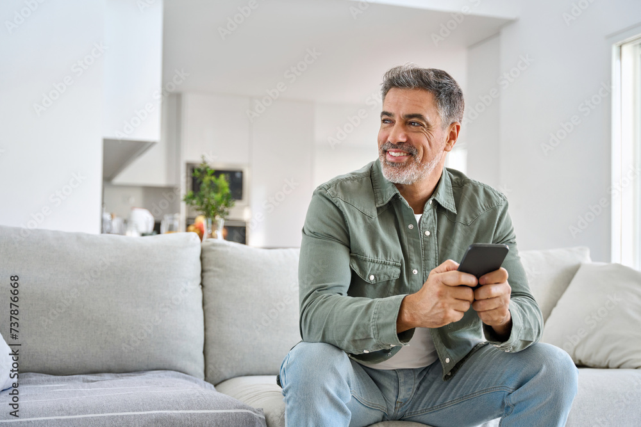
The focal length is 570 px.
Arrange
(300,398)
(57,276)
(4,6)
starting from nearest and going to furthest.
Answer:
(300,398)
(57,276)
(4,6)

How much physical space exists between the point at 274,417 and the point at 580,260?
1581 mm

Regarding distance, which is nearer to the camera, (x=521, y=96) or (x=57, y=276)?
(x=57, y=276)

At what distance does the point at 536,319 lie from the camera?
1377mm

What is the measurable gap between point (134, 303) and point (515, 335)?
117 cm

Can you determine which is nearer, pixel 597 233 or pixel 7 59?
pixel 7 59

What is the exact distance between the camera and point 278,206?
274 inches

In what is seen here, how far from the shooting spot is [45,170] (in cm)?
288

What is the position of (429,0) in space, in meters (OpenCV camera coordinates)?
(0.79, -1.54, 4.12)

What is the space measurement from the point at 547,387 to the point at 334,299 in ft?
1.67

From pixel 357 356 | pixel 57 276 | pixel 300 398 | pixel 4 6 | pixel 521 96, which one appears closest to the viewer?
pixel 300 398

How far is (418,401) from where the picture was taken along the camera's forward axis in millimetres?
1421

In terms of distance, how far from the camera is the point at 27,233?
1829 mm

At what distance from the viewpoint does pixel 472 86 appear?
489 cm

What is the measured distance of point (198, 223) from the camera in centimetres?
290

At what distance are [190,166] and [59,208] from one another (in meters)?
3.79

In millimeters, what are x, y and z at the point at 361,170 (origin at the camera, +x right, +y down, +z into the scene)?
(115, -121, 1605)

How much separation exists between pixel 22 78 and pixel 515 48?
338cm

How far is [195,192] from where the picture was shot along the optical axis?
6.64 metres

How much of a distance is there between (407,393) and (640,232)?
8.97 feet

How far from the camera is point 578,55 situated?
12.4 feet

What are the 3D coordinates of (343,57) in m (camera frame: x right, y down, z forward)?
(0.22, -1.46, 5.30)
